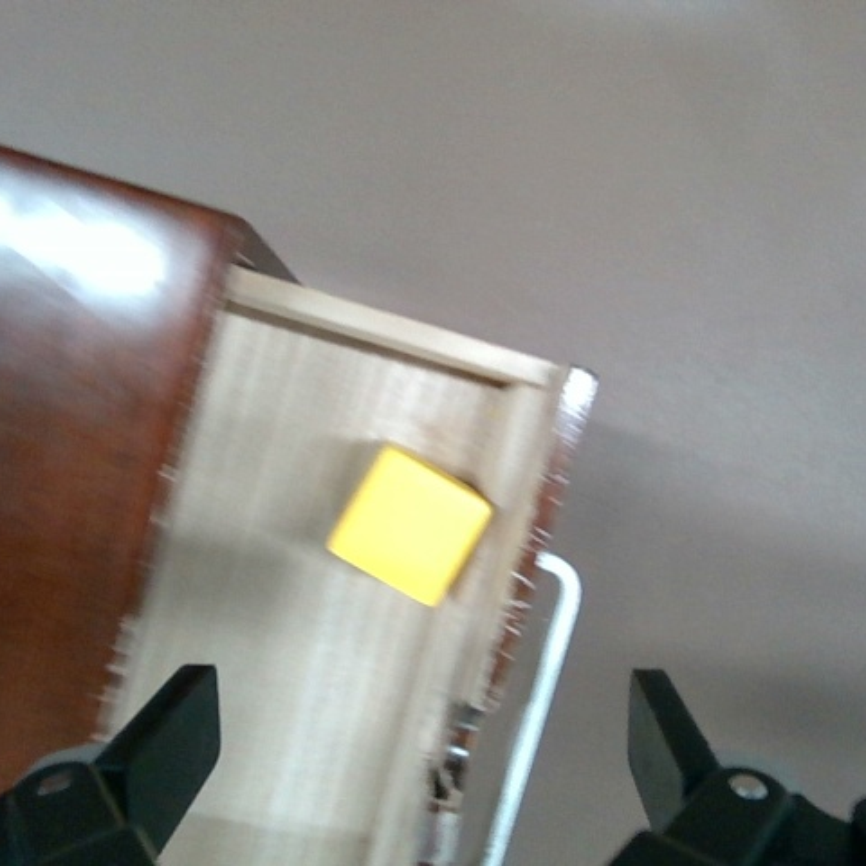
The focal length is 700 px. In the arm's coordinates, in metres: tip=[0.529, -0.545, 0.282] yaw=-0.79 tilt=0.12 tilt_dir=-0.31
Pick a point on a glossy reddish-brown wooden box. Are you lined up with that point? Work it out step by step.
Glossy reddish-brown wooden box: pixel (13, 469)
Going straight down, the gripper lands at: (412, 582)
Offset right in the picture ~ -0.130 m
Offset up in the picture ~ 0.054 m
Picture right, in the arm's axes = (cos(yaw), sin(yaw)) = (cos(-0.79), sin(-0.79)) = (0.704, -0.710)
Picture up, in the arm's axes = (-sin(yaw), cos(yaw)) = (0.710, 0.704)
Move = offset right * picture right + offset up * picture up = -0.130 * (0.704, -0.710) + 0.054 * (0.710, 0.704) = (-0.053, 0.130) m
Goal = tip + move = (0.529, -0.545) + (-0.053, 0.130) = (0.476, -0.415) m
Length of the move = sqrt((-0.053)**2 + 0.130**2) = 0.140 m
Lined up (within 0.02 m)? 0.140 >= 0.02, so no
